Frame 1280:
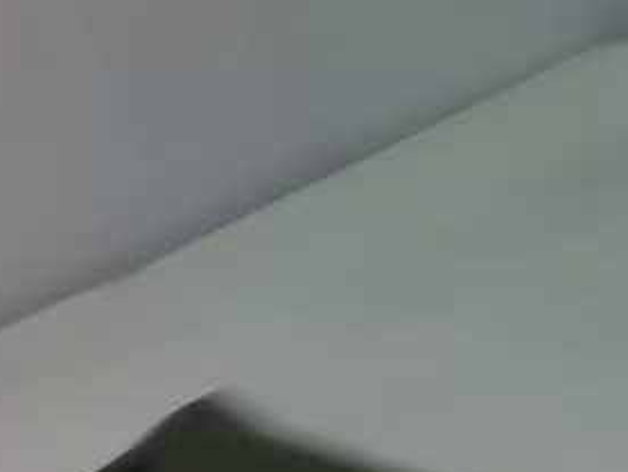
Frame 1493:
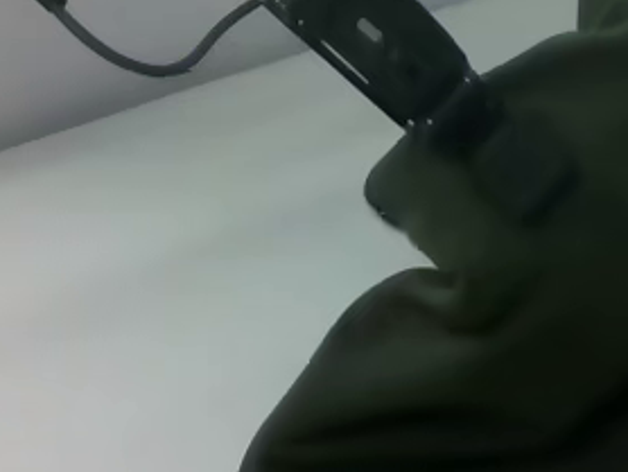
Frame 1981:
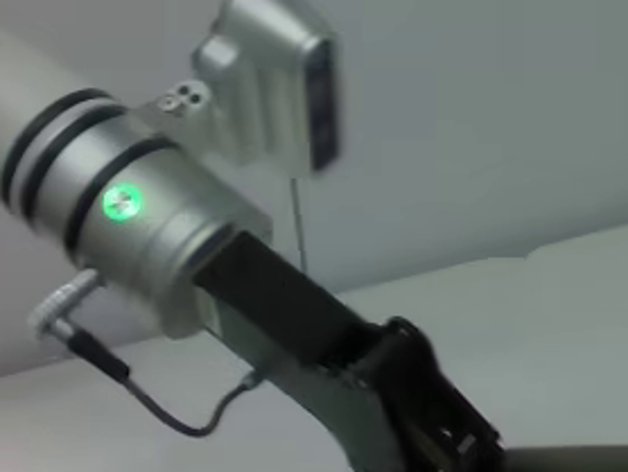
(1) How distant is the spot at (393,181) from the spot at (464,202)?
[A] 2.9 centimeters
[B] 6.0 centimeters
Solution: B
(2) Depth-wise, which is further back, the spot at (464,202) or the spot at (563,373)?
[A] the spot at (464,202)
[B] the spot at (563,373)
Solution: A
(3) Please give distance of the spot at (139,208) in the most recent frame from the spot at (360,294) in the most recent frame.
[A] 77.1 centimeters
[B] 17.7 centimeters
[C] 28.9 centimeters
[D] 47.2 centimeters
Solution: D
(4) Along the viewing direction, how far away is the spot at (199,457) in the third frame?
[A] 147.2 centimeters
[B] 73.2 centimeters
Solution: B
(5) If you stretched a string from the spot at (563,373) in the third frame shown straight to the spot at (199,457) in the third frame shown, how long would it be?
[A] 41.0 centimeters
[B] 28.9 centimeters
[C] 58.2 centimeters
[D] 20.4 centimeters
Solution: D
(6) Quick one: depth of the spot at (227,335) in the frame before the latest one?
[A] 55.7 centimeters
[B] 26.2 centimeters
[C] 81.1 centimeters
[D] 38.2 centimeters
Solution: A
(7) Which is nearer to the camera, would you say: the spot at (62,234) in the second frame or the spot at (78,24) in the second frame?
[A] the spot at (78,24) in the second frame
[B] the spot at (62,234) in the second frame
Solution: B
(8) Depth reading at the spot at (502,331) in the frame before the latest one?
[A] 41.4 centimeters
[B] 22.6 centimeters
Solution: A
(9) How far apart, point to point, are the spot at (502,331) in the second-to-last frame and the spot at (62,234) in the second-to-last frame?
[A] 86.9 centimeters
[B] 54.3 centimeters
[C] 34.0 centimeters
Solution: C
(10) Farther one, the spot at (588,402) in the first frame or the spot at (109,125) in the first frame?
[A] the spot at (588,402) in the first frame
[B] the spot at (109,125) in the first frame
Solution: B
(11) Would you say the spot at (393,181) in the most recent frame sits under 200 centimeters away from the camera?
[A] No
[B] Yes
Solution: B
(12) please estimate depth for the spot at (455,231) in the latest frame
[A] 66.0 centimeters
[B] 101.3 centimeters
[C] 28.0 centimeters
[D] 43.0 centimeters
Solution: B
